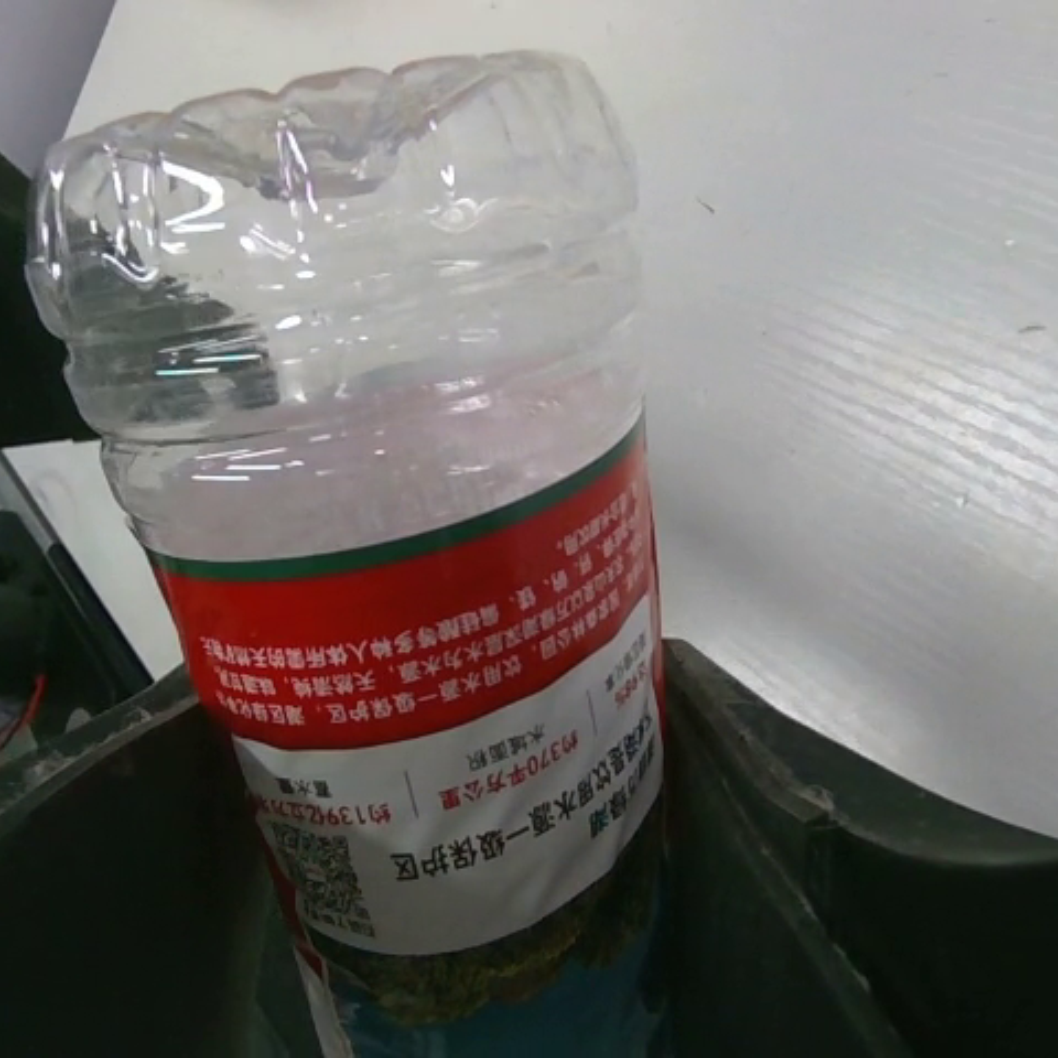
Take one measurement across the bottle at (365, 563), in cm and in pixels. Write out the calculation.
True span ~ 4.9 cm
Edge pixels: (158, 575), (653, 548)
Span in pixels = sqrt((653 - 158)**2 + (575 - 548)**2) = 496 px
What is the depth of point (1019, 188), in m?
0.25
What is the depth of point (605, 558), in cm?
9.0
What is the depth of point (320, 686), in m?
0.08
